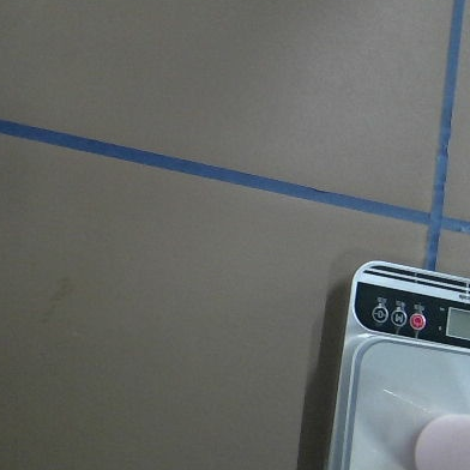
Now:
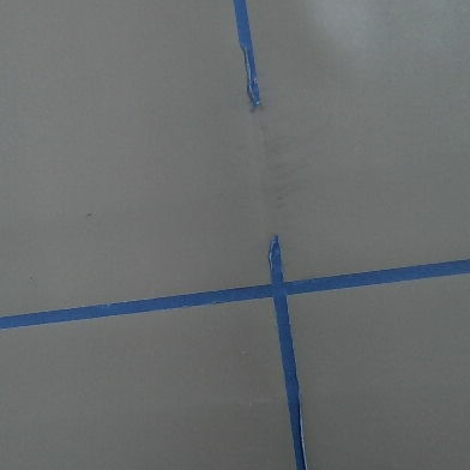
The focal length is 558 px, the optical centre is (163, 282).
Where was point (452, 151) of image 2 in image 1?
[130, 35]
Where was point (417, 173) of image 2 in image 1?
[91, 43]
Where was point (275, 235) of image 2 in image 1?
out of view
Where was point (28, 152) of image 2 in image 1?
out of view
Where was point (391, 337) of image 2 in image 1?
[8, 189]
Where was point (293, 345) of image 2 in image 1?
out of view
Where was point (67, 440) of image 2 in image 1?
out of view
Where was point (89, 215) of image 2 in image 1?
out of view
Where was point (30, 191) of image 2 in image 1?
out of view
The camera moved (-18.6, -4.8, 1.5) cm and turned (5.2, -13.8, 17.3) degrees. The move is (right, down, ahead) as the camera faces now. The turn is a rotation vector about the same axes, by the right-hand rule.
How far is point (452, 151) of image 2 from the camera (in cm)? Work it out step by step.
In image 1: (130, 35)
Lens distortion: small
With the camera's turn undone = (130, 35) rotated by (-5.2, 13.8, -17.3) degrees = (200, 93)
Parallax in x = 200 − 452 = -252 px
Pixels from centre = 200 − 163 = 37 px
Depth = (focal length × move right − pixels from centre × move ahead) / parallax = (558 × (-18.6) − 37 × 1.5) / (-252) = (-10378.8 − 55.5) / (-252) = -10434.3 / (-252) = 41.4 cm
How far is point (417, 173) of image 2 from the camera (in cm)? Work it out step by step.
In image 1: (91, 43)
Lens distortion: small
With the camera's turn undone = (91, 43) rotated by (-5.2, 13.8, -17.3) degrees = (167, 114)
Parallax in x = 167 − 417 = -250 px
Pixels from centre = 167 − 163 = 4 px
Depth = (focal length × move right − pixels from centre × move ahead) / parallax = (558 × (-18.6) − 4 × 1.5) / (-250) = (-10378.8 − 6) / (-250) = -10384.8 / (-250) = 41.5 cm
